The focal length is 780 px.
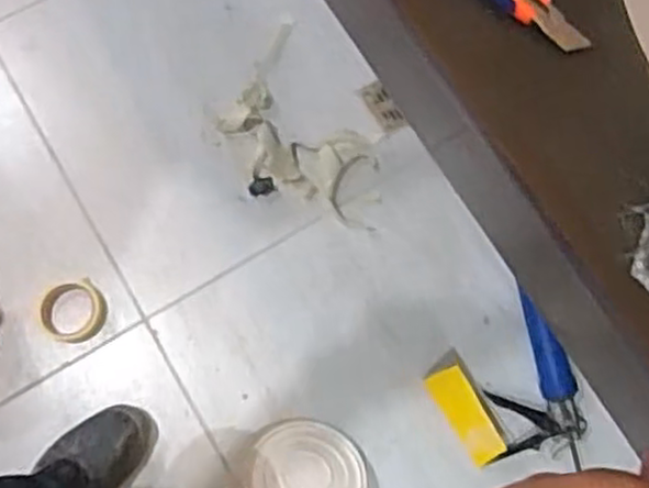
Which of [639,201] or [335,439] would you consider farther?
[335,439]

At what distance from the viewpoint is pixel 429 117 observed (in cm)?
70.3

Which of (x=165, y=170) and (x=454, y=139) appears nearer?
(x=454, y=139)

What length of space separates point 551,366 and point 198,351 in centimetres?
57.5

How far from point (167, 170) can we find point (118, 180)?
0.09 metres

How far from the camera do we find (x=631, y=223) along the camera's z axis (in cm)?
49.2

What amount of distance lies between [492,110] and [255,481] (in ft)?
2.69

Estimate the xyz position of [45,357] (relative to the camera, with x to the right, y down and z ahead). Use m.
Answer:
(-0.440, 0.179, 1.313)

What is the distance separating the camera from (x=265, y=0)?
1463 millimetres

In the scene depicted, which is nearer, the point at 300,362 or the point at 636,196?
the point at 636,196

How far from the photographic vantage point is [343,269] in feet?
4.36

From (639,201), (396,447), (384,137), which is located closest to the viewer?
(639,201)

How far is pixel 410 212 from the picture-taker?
133.1 cm

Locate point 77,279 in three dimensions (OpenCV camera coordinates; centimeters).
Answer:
(-40.4, 5.7, 134.5)

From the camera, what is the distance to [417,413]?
124.1cm

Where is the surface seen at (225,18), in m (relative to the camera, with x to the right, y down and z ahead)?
(-0.184, -0.422, 1.464)

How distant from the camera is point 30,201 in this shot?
1.39m

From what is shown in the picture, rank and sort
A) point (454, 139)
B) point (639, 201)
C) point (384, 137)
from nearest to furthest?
1. point (639, 201)
2. point (454, 139)
3. point (384, 137)

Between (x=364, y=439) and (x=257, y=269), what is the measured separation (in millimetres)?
328

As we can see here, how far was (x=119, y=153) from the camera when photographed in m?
1.41

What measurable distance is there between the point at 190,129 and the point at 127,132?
109mm

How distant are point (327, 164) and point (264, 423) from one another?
44.6 cm

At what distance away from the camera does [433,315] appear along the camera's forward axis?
4.258 ft
